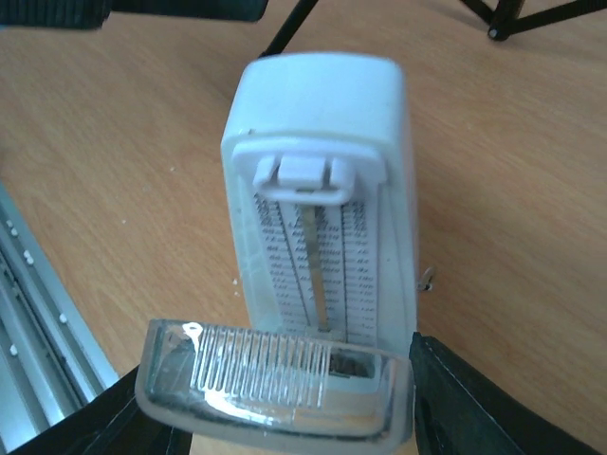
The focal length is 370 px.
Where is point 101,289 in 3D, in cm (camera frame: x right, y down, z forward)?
(-15.4, 5.0, 28.5)

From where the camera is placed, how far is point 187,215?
1.005ft

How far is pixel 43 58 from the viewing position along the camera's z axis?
1.427 ft

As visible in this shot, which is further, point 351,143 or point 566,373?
point 566,373

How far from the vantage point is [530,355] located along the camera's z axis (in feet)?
0.740

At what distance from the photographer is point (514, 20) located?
1.005ft

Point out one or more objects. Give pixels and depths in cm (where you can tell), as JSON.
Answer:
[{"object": "transparent cover", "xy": [270, 384]}, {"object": "thin pendulum rod", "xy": [313, 265], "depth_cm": 10.1}]

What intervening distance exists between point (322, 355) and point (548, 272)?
242mm

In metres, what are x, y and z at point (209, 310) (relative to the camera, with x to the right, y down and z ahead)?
(-0.066, 0.061, 0.266)

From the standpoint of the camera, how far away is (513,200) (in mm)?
275

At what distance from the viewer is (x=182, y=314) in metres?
0.268

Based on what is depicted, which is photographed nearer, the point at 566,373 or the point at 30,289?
the point at 566,373

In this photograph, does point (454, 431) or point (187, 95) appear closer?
point (454, 431)

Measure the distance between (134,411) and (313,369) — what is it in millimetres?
31

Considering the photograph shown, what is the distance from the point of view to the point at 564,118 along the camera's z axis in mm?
302

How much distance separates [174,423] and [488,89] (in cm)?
35.8

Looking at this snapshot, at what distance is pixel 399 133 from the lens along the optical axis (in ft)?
0.255

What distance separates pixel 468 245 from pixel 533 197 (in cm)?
6.5
